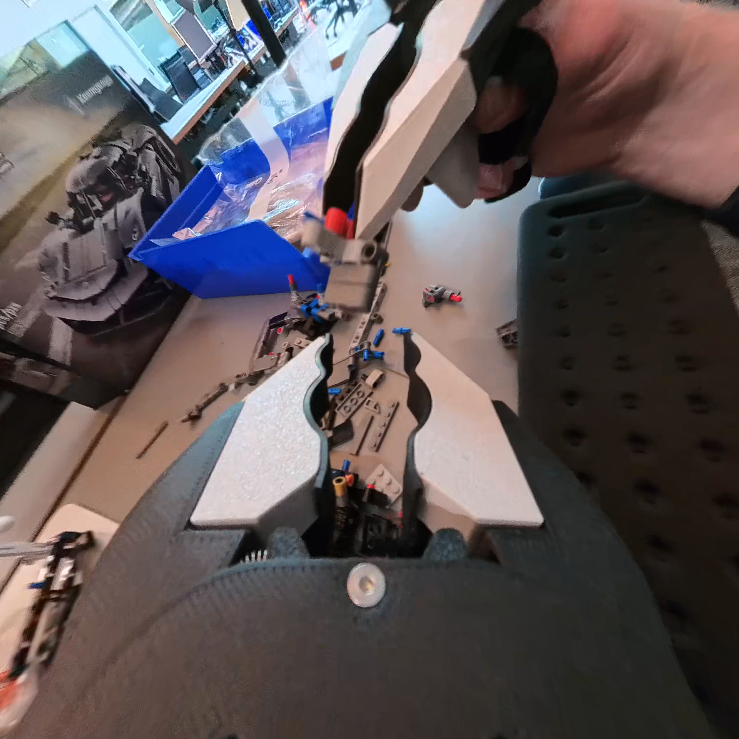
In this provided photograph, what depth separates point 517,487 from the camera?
68mm

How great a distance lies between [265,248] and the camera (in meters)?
0.303

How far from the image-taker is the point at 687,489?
0.127 meters

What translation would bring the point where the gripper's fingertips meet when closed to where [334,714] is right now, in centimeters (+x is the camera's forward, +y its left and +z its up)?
(-11.4, 0.4, -5.7)

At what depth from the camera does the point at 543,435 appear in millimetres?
160

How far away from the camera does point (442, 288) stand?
258 mm

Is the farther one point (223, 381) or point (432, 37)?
point (223, 381)

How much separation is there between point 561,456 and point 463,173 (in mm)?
141

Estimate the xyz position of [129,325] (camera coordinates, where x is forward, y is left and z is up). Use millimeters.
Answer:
(444, 344, 63)

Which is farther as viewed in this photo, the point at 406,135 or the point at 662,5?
the point at 662,5

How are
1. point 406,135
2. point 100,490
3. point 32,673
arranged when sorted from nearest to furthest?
point 406,135 < point 32,673 < point 100,490

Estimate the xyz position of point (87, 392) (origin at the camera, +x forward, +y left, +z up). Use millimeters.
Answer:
(427, 388, -32)

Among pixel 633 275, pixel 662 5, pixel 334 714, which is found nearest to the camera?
pixel 334 714

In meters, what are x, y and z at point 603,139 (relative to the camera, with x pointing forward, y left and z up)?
(0.177, -0.133, 0.131)

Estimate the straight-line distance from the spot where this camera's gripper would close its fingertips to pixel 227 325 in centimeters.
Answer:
32.4

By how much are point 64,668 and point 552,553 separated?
0.258 ft

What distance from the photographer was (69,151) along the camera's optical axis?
0.389 metres

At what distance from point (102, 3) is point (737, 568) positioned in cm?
796.5

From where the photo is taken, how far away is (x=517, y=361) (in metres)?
0.192

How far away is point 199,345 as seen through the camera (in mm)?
418

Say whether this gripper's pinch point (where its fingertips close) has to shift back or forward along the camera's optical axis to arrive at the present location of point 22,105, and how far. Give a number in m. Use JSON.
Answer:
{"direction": "forward", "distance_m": 0.204}

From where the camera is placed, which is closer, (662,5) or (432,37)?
(432,37)

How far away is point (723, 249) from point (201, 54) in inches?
168.52

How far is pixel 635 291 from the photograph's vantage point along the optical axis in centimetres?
17.6

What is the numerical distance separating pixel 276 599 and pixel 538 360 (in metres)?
0.179

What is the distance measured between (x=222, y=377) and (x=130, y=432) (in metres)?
0.148

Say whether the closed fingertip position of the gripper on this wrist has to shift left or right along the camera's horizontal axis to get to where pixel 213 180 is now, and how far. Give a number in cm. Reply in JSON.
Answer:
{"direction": "left", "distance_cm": 24.9}
